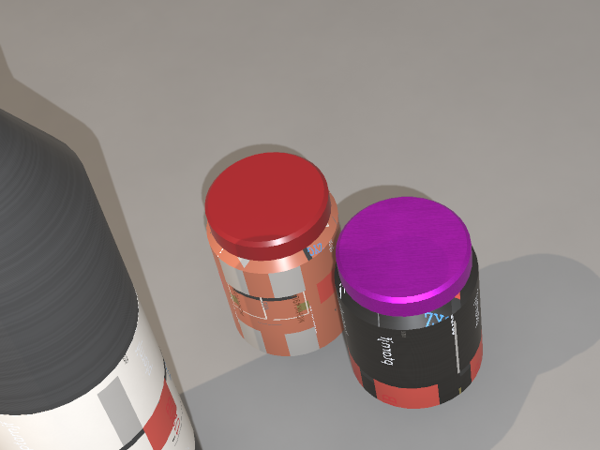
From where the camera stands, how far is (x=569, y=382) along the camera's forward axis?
2.115 feet

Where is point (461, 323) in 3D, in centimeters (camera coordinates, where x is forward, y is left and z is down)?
(59.9, -8.0, 4.9)

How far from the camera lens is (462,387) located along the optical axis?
2.101 ft

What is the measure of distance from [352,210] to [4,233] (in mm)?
341

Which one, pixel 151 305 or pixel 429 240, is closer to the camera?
pixel 429 240

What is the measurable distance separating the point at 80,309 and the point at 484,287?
294mm

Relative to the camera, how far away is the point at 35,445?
51.4 centimetres

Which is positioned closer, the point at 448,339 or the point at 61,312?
the point at 61,312

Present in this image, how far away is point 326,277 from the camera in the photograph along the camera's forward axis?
0.637 meters

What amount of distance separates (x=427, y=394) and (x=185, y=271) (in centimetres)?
17.9

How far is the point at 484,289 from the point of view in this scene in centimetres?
69.1

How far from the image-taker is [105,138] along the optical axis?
81.4 cm

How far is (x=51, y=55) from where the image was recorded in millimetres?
876

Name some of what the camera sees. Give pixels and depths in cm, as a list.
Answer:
- jar (277,251): 60.7 cm

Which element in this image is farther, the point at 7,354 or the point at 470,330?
the point at 470,330

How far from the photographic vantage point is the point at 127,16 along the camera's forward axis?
89.2 cm

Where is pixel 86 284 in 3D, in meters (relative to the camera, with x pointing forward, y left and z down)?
(0.465, 0.082, 0.023)
